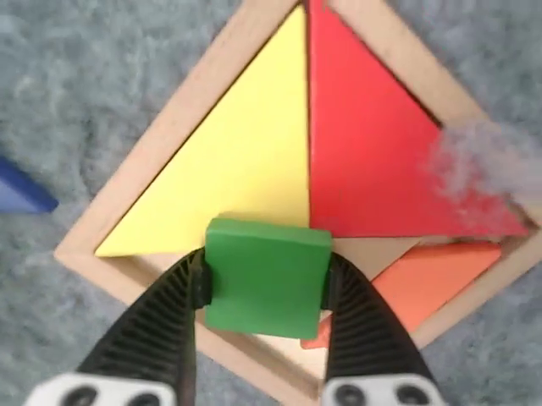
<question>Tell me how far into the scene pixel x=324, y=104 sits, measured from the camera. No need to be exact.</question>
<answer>The depth is 11 centimeters.</answer>
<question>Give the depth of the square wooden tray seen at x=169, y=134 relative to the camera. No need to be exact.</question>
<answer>I'd say 11 centimeters.</answer>
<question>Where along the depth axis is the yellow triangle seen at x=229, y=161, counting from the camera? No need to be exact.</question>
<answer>The depth is 11 centimeters.</answer>
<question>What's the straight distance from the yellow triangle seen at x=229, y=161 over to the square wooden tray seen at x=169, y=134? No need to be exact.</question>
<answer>Close to 2 centimeters.</answer>
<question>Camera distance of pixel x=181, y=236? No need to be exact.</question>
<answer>That's 12 centimeters.</answer>
